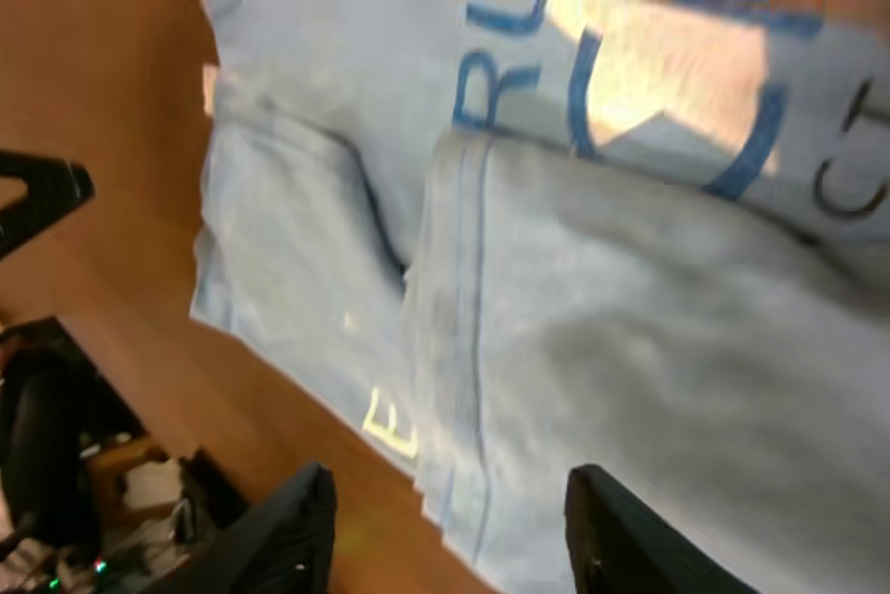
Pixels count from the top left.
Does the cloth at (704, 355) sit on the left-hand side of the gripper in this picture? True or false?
false
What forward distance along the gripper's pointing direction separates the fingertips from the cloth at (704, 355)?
approximately 1.8 inches
